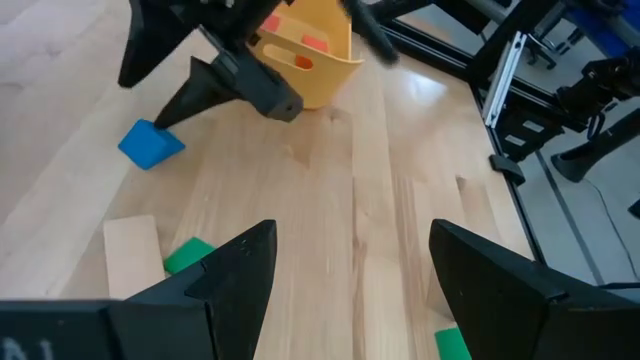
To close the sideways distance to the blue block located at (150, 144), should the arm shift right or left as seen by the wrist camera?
left
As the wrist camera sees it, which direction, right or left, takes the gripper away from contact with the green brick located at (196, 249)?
right
